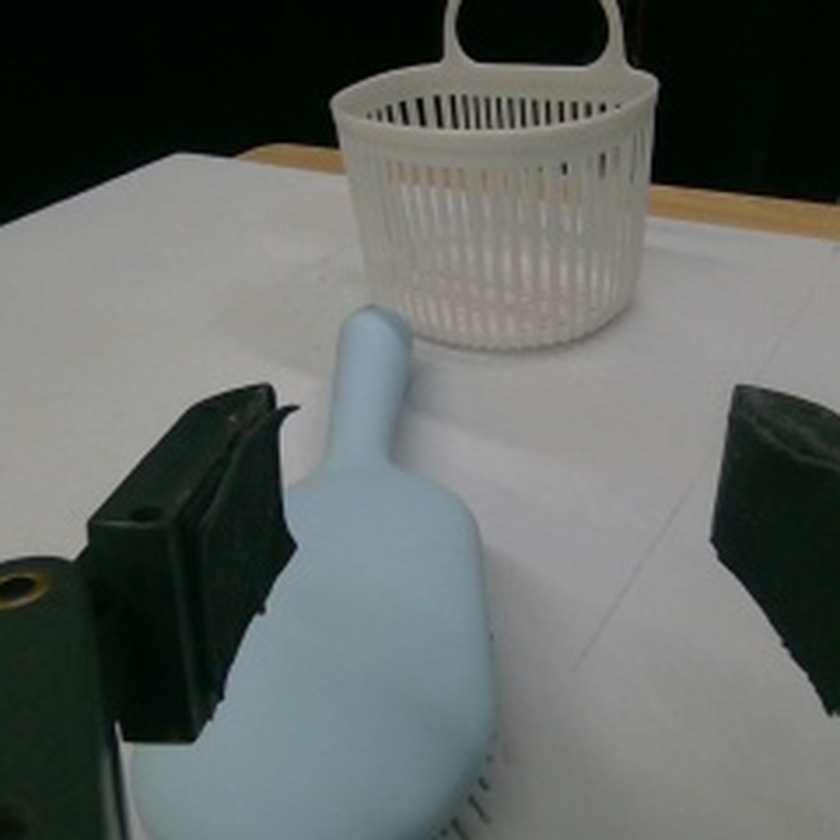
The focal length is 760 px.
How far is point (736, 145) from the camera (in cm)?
156.2
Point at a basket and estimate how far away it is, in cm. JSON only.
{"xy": [495, 148], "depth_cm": 25.9}
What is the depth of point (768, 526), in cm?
9.2
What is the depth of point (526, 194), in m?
0.271
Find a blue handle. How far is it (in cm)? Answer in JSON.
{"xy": [372, 376], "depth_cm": 26.9}
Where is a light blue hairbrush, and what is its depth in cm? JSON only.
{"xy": [383, 726], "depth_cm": 14.3}
